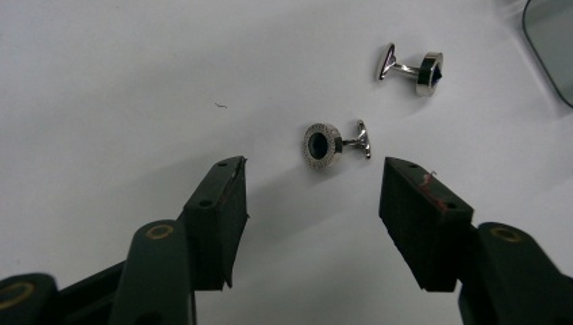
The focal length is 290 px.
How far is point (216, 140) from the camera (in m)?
0.13
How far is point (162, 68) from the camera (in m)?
0.13
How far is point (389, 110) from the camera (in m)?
0.13
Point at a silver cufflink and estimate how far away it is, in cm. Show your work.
Location: (426, 73)
Opposite edges: (379, 64), (440, 76)
Size in pixels = √((440 − 379)² + (76 − 64)²) = 62 px
Physical size ≈ 2.5 cm
Distance = focal length × physical size ÷ size in pixels = 290 × 2.5 ÷ 62 = 11.7 cm
